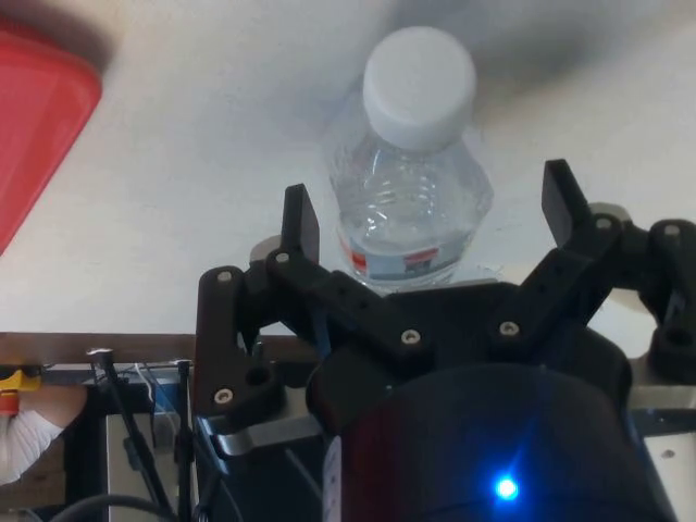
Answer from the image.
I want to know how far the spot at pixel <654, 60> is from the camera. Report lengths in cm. The spot at pixel <654, 60> sits about 25.4 cm away.
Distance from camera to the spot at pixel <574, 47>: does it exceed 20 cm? yes
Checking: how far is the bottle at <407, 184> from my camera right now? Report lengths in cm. 21.9 cm, roughly.
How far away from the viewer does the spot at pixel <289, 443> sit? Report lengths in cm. It's about 14.5 cm away.
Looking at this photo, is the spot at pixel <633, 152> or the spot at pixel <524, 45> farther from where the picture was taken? Looks like the spot at pixel <633, 152>.
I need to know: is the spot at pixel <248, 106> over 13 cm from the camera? yes
